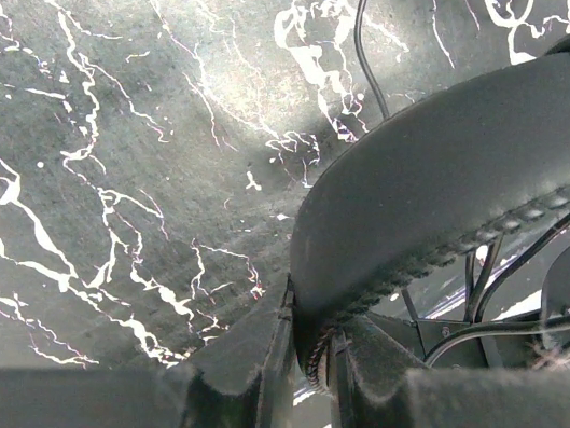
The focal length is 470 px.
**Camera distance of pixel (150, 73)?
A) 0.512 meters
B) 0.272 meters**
B

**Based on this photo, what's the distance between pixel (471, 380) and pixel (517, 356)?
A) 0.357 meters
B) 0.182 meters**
B

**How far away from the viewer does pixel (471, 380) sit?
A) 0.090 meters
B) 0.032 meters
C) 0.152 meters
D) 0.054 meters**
B

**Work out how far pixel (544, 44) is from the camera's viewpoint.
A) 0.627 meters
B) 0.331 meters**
B

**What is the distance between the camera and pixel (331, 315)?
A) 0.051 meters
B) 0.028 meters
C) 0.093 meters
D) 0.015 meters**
C

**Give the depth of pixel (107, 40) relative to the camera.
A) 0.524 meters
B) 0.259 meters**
B

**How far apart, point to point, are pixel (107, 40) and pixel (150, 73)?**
0.027 meters

